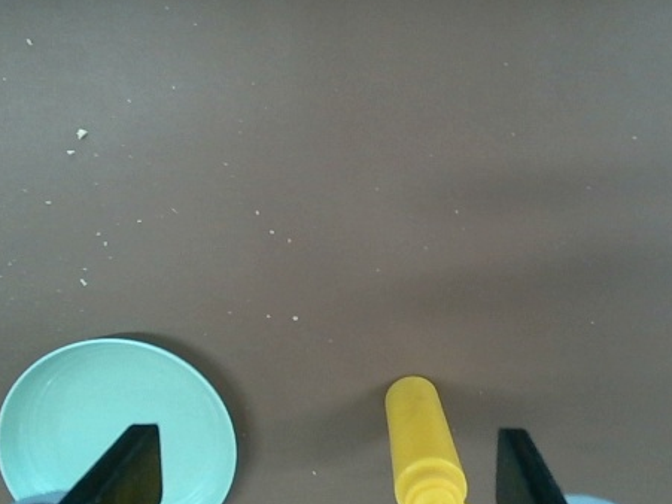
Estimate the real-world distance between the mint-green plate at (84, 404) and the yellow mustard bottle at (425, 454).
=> 30.5 centimeters
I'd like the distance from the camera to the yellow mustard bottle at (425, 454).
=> 39.1 centimeters
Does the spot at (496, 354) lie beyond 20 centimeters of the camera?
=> yep
